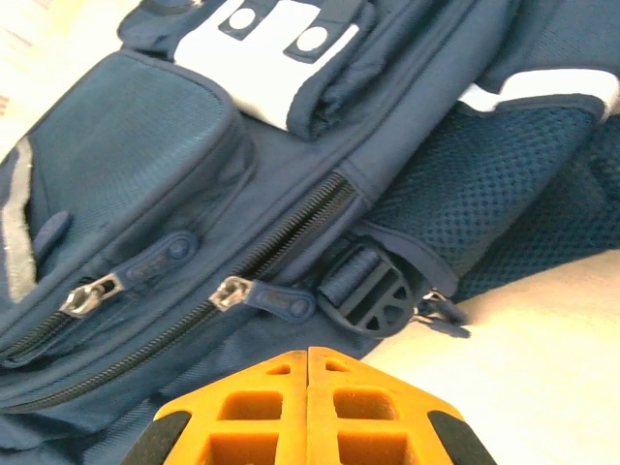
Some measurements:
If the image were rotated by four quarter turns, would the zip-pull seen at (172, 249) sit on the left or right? left
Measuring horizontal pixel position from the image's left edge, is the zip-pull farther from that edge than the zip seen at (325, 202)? no
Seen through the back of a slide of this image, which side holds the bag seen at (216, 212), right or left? right
